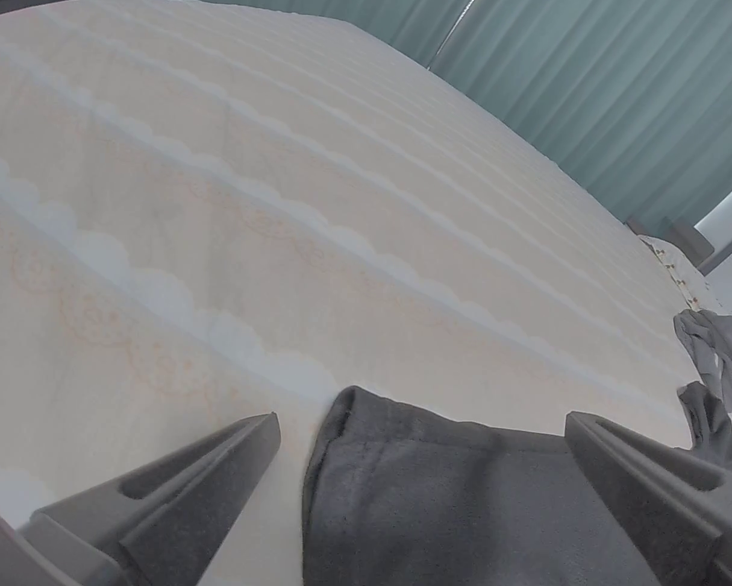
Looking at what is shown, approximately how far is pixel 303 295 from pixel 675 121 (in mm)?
1878

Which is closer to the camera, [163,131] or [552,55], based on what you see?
[163,131]

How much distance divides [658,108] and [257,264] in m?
1.81

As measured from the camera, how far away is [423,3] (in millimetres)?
999

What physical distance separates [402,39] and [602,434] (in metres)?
1.57

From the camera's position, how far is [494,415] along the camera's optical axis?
138 millimetres

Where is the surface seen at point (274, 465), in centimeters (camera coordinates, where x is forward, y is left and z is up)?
(9.1, 3.0, -5.3)

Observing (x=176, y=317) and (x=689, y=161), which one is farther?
(x=689, y=161)

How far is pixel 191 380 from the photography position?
0.10m

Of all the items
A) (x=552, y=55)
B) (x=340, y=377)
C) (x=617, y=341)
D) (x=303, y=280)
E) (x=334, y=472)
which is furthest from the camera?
(x=552, y=55)

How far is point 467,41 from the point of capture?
41.54 inches

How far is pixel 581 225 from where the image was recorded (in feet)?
1.62

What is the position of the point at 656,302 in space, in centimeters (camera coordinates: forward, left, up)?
(46.7, -58.6, -3.1)

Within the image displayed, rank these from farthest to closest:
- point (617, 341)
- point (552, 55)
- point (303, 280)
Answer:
1. point (552, 55)
2. point (617, 341)
3. point (303, 280)

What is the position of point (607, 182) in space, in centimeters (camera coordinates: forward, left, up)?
(124.9, -123.8, 56.9)

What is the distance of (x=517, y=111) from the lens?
1184 mm

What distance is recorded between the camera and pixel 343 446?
0.10m

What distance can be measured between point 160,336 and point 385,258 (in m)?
0.11

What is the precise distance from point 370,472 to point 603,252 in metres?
0.57

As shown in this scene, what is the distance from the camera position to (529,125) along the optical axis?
1.21 m

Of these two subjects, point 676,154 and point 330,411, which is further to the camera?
point 676,154

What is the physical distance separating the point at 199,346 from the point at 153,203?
72 mm

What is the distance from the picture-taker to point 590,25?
81.8 centimetres
